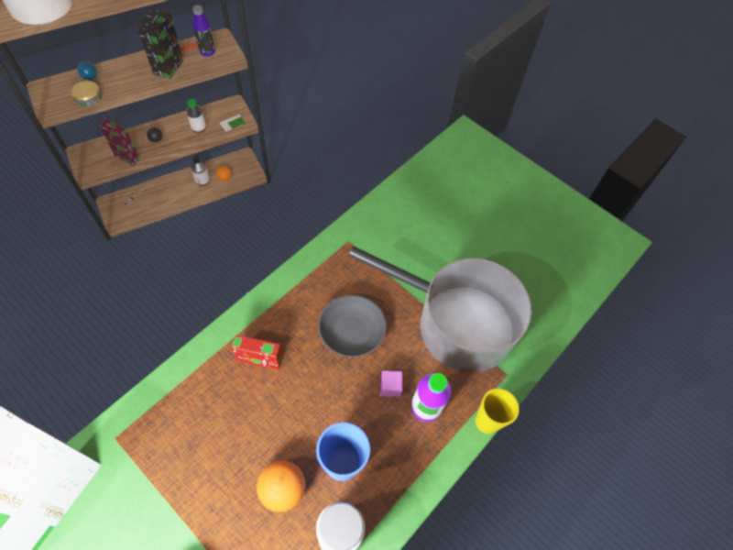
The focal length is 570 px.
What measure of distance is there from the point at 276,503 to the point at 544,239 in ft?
2.654

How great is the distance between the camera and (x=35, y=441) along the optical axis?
81.1 cm

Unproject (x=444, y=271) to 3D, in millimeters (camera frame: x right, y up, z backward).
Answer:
(156, 6, -1138)

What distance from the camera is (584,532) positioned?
6.050 feet

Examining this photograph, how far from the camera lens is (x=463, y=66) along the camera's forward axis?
2013 mm

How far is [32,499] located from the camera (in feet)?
2.855

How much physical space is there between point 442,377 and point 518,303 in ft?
0.871

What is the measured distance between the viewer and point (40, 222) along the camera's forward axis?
7.628 ft

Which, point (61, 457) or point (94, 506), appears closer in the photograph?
point (61, 457)

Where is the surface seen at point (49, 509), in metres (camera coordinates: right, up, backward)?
(-0.515, -0.381, -0.929)

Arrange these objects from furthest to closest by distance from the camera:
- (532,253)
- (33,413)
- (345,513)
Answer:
(33,413), (532,253), (345,513)

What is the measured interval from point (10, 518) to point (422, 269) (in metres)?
0.854

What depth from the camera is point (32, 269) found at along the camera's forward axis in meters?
2.218

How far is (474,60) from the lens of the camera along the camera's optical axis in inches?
77.22

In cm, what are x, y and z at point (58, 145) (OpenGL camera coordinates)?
(-136.4, 57.4, -252.6)

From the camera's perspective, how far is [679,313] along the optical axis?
2.258 meters

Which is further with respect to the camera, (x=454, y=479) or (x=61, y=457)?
(x=454, y=479)

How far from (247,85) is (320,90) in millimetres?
350

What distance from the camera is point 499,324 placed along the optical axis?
1.191m

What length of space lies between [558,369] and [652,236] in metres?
0.795

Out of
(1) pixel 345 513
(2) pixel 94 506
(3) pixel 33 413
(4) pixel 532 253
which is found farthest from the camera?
(3) pixel 33 413

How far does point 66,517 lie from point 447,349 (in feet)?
2.392
